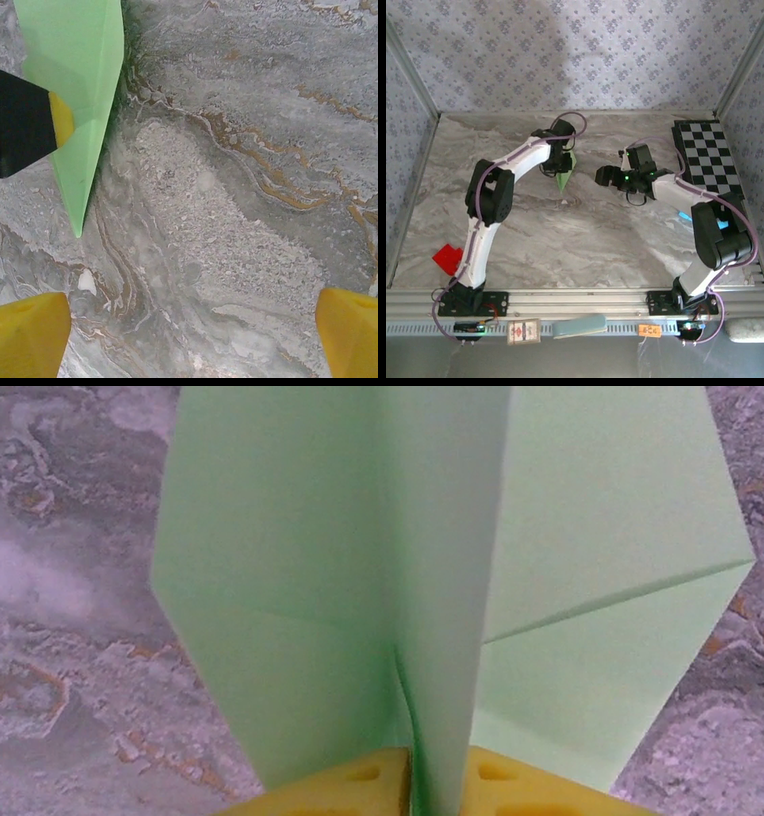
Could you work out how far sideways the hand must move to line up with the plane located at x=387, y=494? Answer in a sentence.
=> The off-center distance of the plane located at x=387, y=494 from the gripper centerline is 0.7 cm left.
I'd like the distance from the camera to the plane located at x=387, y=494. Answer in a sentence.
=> The camera sees the plane located at x=387, y=494 at a depth of 8.6 cm.
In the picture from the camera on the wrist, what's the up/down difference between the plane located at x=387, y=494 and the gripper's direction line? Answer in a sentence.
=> On the wrist cam picture, the plane located at x=387, y=494 is away from where the fingers aim, vertically, by 4.6 cm up.
